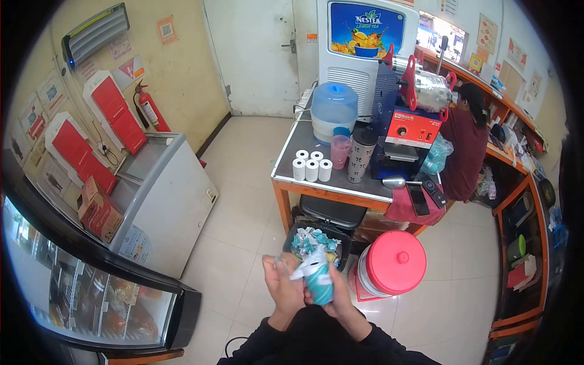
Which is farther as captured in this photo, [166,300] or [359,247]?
[359,247]

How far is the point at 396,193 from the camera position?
2.204 ft

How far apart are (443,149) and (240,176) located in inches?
67.56

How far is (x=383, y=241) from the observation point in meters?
0.786

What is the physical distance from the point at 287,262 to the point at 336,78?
0.820 meters

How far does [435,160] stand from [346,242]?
647mm

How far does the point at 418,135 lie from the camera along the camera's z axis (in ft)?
1.685

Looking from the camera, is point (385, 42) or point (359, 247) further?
point (359, 247)

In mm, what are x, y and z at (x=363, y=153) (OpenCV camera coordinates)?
(256, -94, 600)

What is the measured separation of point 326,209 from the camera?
0.999m

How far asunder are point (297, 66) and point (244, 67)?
0.637 m

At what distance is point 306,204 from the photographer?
1.041 metres

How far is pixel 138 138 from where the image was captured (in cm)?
105.7

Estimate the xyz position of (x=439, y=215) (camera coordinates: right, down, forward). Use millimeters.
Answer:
(671, 154, 622)

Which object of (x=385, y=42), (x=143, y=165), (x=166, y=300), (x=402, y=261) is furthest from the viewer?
(x=143, y=165)

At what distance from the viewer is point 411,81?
1.242 ft

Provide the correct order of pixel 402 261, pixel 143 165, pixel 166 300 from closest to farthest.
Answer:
pixel 402 261 < pixel 166 300 < pixel 143 165

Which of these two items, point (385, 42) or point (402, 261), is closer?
point (385, 42)

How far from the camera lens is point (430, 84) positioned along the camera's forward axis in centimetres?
35.0

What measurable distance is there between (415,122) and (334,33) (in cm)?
49.3

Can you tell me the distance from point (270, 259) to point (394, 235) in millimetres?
747

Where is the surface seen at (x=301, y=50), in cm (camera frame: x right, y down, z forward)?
(13.4, -131.9, 155.9)

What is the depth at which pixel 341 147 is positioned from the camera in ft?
2.388
